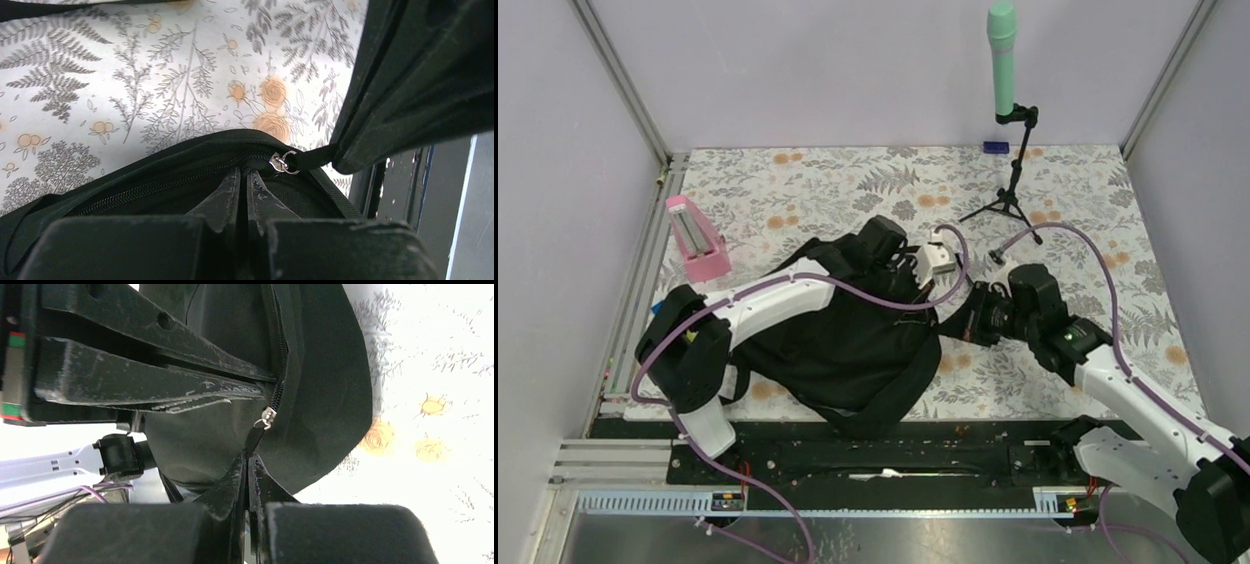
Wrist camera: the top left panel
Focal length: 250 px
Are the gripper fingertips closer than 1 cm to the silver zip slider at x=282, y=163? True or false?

False

